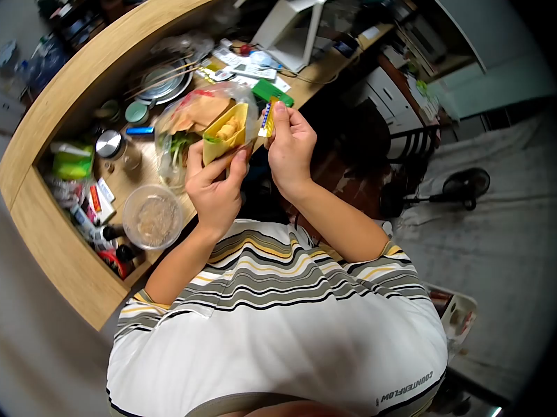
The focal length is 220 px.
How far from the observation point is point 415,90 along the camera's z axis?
119.0 cm

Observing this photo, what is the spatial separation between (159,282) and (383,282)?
0.37 m

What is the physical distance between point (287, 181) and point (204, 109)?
392mm

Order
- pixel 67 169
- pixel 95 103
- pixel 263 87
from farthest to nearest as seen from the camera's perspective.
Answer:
pixel 263 87
pixel 95 103
pixel 67 169

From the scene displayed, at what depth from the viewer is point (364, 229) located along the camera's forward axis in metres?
0.35

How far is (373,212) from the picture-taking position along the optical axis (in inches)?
74.12

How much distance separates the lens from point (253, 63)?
1.973 ft

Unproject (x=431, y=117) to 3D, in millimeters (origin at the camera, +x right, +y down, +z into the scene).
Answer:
(1225, -686, 1242)

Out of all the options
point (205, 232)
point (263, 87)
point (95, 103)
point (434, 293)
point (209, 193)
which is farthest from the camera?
point (434, 293)

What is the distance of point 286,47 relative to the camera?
0.58 m

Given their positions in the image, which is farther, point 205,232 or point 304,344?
point 205,232

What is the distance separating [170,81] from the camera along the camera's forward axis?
485 mm

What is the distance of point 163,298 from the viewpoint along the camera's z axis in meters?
0.31

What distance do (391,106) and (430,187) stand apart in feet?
3.19

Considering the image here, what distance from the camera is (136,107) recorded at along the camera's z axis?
1.525 feet

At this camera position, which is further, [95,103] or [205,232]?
[95,103]

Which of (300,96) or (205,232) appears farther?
(300,96)

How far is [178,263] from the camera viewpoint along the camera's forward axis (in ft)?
0.98

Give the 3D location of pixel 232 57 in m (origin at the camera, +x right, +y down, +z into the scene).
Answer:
(-0.142, -0.514, 0.584)

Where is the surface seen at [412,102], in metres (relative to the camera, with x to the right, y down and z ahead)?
(1.025, -0.764, 1.209)

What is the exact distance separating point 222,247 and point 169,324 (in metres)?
0.21

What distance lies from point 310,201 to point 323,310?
0.16 meters

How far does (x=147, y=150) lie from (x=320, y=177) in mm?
1554
